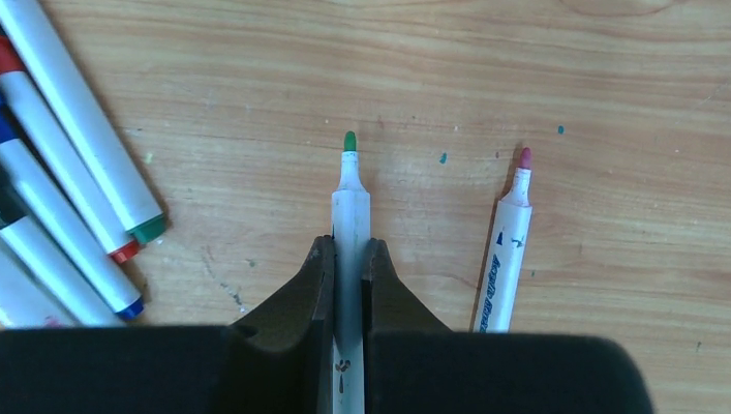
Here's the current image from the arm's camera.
Input: What's the depth to the point at (182,252)? No need to be exact.
Output: Looks like 17 cm.
Input: I want to know how far the point at (276,67) is from the camera. No need to be exact.
Output: Maybe 16 cm.
Input: Is the distance from the camera to the point at (184,269) smaller than the distance from the camera to the point at (639,380)?
Output: nope
Input: From where this photo was taken, how far away is the point at (352,191)? No need to be exact.
Output: Somewhere near 14 cm.
Input: Say how far the point at (352,191) is from the point at (109,120). No need to be exact.
Output: 9 cm
Input: Give the depth of the point at (109,120) relative to the camera. No need to be exact.
Output: Roughly 16 cm from the viewpoint.
Input: Determine whether the point at (201,235) is located at a distance greater than 8 cm from the camera.
Output: yep
